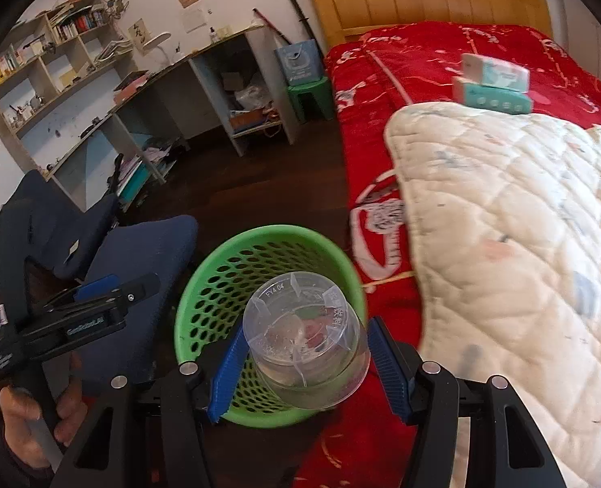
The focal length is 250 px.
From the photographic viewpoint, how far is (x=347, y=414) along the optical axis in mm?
199

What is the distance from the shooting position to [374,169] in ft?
1.224

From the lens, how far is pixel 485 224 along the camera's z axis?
0.165 meters

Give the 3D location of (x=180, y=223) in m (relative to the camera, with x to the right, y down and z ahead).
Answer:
(-0.260, -0.046, 0.494)

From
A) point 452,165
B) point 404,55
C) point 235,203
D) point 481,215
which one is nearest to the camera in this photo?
point 481,215

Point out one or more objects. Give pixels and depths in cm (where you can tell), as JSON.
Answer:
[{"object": "basket", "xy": [211, 281], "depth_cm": 37.3}, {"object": "clear plastic cup", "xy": [303, 338]}]

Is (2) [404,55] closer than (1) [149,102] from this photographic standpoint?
Yes

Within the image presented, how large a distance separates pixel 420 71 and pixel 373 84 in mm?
182

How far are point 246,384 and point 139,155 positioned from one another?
182.1cm

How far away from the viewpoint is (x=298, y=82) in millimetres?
1327

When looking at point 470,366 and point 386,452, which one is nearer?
point 470,366

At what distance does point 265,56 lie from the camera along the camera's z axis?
3.550ft

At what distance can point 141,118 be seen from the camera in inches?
63.18

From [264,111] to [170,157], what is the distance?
104.4 cm

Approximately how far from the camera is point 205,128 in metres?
1.859

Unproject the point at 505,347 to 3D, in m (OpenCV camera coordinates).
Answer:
(0.132, 0.065, 0.109)

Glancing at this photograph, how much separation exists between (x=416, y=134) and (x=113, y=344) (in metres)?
0.638

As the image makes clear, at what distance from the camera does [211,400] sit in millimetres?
61
